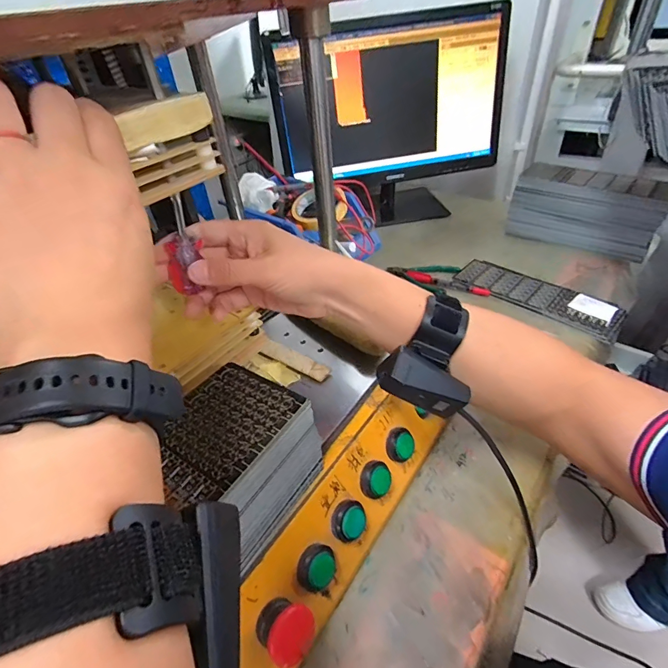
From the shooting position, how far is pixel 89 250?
0.537 ft

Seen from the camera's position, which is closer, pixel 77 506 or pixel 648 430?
pixel 77 506

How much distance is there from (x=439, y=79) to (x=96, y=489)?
0.843 m

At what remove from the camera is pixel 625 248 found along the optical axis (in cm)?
64.9

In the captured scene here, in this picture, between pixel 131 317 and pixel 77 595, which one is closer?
pixel 77 595

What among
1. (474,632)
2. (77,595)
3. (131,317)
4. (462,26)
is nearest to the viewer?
(77,595)

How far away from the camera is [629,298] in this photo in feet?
2.095

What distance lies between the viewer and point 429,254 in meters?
0.733

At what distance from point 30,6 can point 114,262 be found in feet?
0.318

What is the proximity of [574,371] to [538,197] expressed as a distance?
1.609 ft

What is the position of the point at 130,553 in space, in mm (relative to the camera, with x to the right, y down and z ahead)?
(-57, 62, 110)

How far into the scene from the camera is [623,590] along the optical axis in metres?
0.900

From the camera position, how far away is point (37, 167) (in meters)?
0.161

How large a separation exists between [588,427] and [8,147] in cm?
37.4

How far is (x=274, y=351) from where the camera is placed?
16.98 inches

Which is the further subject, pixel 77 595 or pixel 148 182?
pixel 148 182

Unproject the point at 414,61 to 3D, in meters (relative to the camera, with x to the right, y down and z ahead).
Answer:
(0.143, -0.487, 0.699)

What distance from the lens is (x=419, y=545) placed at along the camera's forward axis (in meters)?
0.354

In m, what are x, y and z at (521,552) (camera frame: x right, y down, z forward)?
(0.167, 0.195, 0.349)

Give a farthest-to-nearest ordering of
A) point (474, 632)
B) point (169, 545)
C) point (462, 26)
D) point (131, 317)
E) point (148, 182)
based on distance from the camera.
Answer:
point (462, 26) > point (474, 632) > point (148, 182) > point (131, 317) > point (169, 545)

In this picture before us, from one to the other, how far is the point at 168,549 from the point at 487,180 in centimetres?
93.1

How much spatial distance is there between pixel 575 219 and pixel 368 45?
18.37 inches

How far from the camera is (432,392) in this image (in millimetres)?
293
